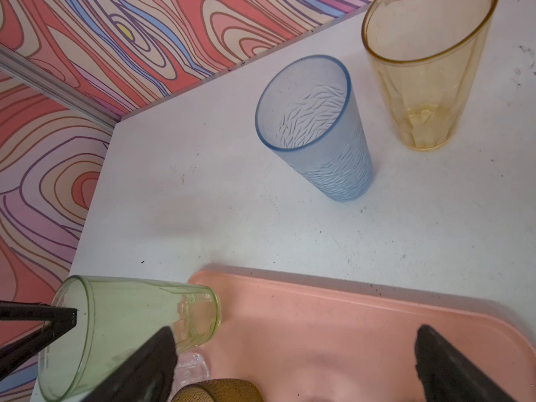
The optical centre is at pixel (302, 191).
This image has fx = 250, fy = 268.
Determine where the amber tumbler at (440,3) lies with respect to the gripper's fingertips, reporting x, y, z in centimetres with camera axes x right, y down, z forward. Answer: (11.5, -18.7, 9.8)
